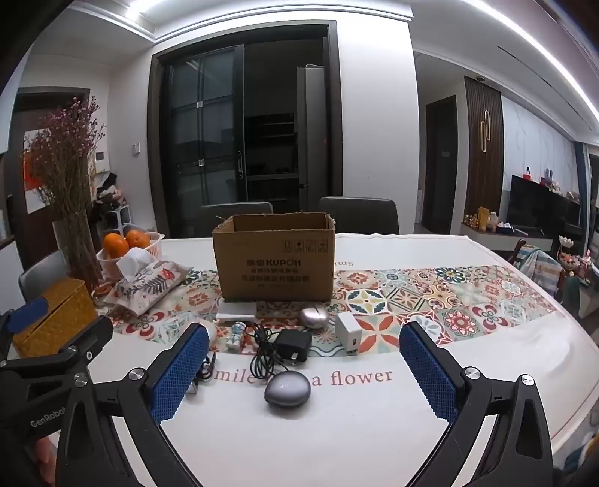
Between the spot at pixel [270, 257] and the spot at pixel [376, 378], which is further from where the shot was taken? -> spot at pixel [270, 257]
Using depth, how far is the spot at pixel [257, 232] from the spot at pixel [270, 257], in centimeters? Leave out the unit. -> 5.3
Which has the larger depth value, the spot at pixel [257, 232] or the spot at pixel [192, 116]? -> spot at pixel [192, 116]
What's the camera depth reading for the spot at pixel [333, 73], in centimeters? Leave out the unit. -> 121.5
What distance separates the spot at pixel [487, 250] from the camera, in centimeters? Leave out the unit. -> 68.2
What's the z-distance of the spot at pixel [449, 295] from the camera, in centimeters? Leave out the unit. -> 45.1
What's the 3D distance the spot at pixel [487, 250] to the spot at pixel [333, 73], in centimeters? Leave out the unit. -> 145.0
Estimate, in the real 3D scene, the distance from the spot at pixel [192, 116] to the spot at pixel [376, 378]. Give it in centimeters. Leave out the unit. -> 200.3
